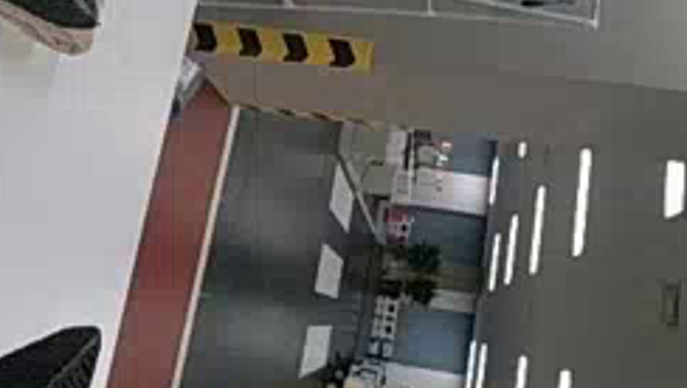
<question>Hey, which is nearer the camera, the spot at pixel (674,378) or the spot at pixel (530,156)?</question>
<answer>the spot at pixel (674,378)</answer>
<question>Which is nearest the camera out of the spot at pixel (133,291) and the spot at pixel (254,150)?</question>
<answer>the spot at pixel (133,291)</answer>
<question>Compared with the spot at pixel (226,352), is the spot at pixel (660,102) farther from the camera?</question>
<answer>no</answer>
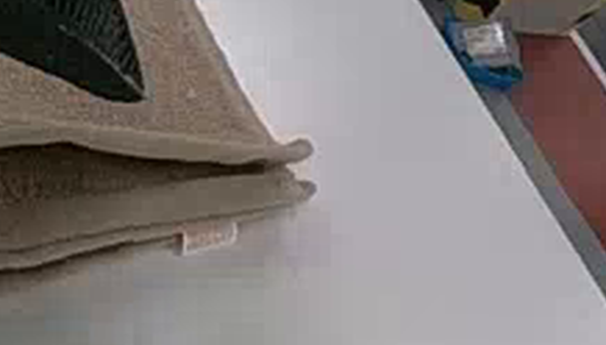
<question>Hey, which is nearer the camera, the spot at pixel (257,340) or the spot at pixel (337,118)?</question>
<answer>the spot at pixel (257,340)</answer>
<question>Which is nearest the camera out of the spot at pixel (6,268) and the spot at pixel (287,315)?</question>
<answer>the spot at pixel (6,268)</answer>
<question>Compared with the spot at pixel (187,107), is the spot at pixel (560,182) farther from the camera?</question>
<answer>yes</answer>
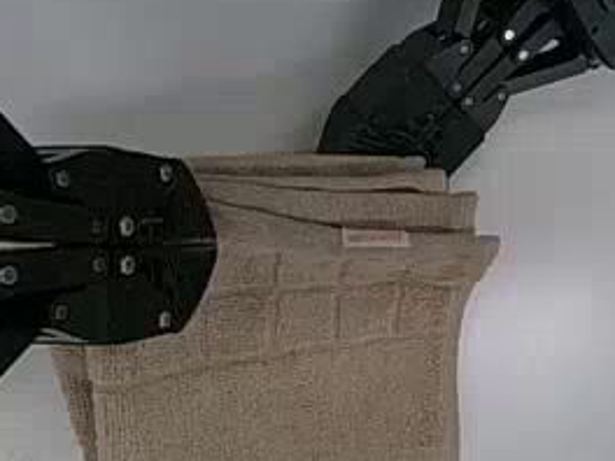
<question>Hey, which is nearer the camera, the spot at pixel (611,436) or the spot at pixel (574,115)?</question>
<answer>the spot at pixel (574,115)</answer>
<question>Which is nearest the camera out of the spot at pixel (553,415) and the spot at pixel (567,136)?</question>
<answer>the spot at pixel (567,136)</answer>
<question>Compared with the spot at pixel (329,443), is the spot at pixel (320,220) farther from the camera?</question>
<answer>no</answer>
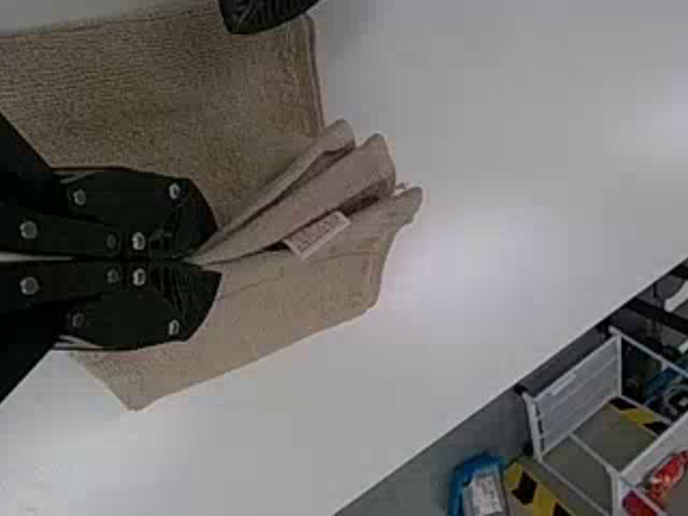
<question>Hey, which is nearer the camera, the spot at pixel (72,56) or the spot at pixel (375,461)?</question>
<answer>the spot at pixel (72,56)</answer>
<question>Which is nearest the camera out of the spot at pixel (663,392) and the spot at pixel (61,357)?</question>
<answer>the spot at pixel (61,357)</answer>
